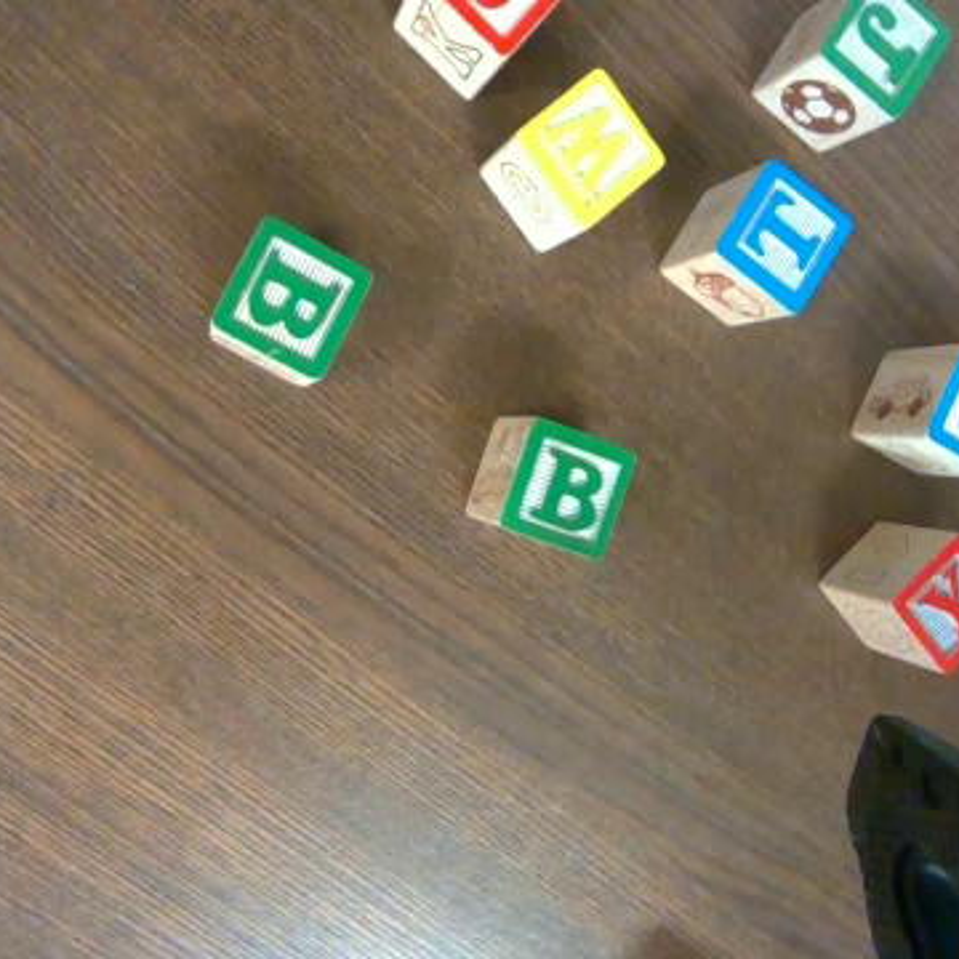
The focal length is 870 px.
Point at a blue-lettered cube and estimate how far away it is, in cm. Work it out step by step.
Pixel: (763, 238)
Opposite edges: (702, 202), (815, 291)
Apparent size = sqrt((815 - 702)**2 + (291 - 202)**2) = 144 px
Real size ~ 3.9 cm
Distance = focal length * real size / apparent size = 870 * 3.9 / 144 = 23.6 cm
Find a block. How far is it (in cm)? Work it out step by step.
Pixel: (579, 158)
Opposite edges: (511, 214), (633, 115)
Apparent size = sqrt((633 - 511)**2 + (214 - 115)**2) = 157 px
Real size ~ 3.9 cm
Distance = focal length * real size / apparent size = 870 * 3.9 / 157 = 21.6 cm
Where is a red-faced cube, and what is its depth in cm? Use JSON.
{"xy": [912, 587], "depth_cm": 24.1}
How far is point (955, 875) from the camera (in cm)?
7.4
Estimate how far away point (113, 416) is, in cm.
22.9
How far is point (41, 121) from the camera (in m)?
0.221
